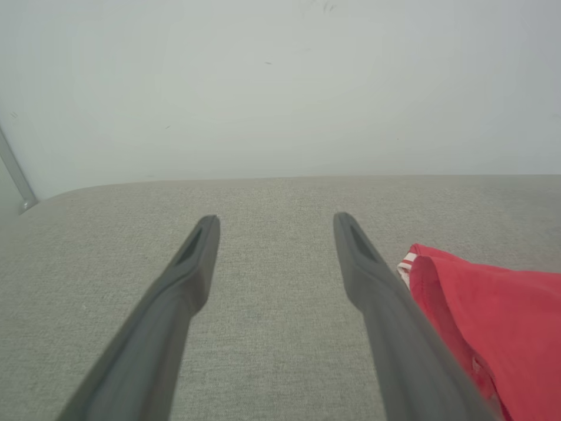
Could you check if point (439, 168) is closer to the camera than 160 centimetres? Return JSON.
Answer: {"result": true}
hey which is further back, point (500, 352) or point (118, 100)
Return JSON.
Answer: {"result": "point (118, 100)"}
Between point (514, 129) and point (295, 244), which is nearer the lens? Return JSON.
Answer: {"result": "point (295, 244)"}
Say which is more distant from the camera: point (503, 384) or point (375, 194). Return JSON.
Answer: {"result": "point (375, 194)"}
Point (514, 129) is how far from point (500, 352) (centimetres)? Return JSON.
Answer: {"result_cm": 65.1}
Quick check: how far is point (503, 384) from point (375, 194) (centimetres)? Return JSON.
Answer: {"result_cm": 28.4}
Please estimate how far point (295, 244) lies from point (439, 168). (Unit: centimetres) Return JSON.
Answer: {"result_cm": 51.4}
